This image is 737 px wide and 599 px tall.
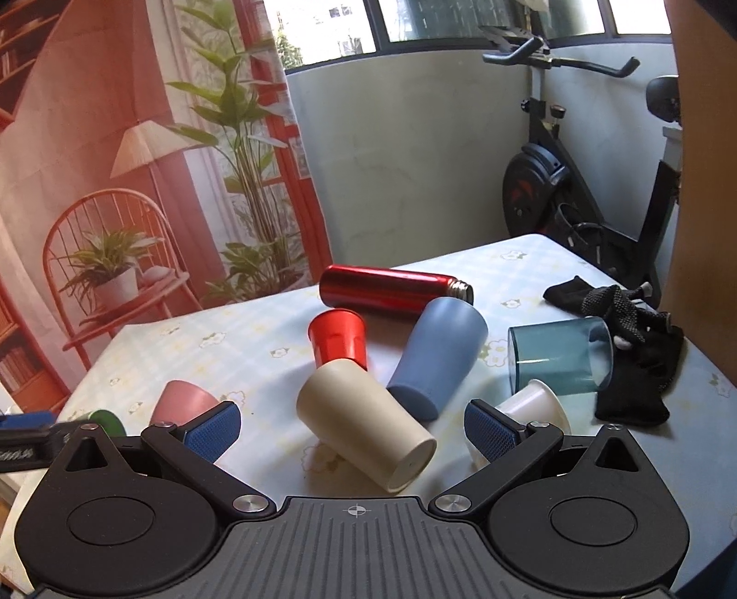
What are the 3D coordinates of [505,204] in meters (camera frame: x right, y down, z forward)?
(0.638, -0.487, 1.276)

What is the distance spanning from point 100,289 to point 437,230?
1322 mm

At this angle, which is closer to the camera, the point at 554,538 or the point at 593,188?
the point at 554,538

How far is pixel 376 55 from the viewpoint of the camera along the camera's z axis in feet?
3.506

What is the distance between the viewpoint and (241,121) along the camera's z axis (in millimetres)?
864

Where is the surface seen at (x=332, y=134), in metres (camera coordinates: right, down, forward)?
(-0.078, -0.729, 1.206)

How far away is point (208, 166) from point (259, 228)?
0.855ft

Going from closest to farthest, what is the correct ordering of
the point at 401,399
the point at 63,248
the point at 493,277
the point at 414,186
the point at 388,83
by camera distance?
the point at 401,399
the point at 493,277
the point at 63,248
the point at 388,83
the point at 414,186

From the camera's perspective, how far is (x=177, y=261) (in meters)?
0.908

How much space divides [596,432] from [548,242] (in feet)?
1.355

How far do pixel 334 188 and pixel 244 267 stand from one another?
533 millimetres

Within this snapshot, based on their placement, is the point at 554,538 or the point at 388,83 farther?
the point at 388,83

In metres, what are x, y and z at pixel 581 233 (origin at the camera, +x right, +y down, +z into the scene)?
(0.535, -0.205, 0.656)

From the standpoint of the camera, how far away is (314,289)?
0.560m

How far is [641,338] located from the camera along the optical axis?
0.834 feet

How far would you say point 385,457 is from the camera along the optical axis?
0.222 meters

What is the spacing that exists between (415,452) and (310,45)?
154.6 cm

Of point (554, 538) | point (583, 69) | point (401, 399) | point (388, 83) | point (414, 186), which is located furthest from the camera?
point (414, 186)

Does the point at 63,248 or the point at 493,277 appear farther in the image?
the point at 63,248

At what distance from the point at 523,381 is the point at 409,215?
1275mm

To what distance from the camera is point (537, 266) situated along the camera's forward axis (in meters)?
0.469

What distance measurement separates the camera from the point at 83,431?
71 mm

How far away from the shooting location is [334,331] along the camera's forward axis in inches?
13.83
